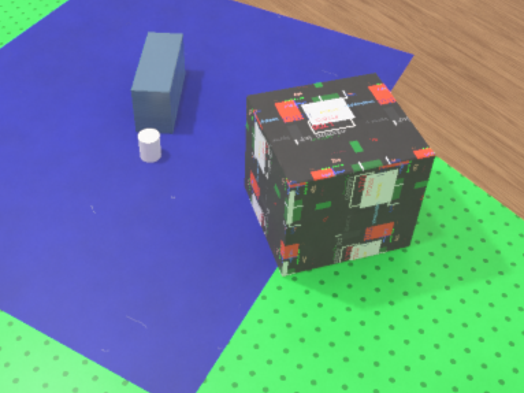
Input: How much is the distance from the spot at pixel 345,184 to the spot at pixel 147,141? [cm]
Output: 18.3
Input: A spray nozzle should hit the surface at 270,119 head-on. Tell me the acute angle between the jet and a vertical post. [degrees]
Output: 1
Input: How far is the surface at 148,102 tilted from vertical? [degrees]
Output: 0
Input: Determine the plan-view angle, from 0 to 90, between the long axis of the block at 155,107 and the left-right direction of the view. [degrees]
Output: 87
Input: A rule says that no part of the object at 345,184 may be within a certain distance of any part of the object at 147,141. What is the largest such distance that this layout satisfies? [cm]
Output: 7.5
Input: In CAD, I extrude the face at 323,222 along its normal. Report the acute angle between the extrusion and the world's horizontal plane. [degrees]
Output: 0
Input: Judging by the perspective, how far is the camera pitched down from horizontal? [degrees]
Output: 47
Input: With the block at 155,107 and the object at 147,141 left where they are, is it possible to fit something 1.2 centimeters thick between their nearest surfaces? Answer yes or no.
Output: Yes
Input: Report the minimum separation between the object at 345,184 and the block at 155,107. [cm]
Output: 8.6
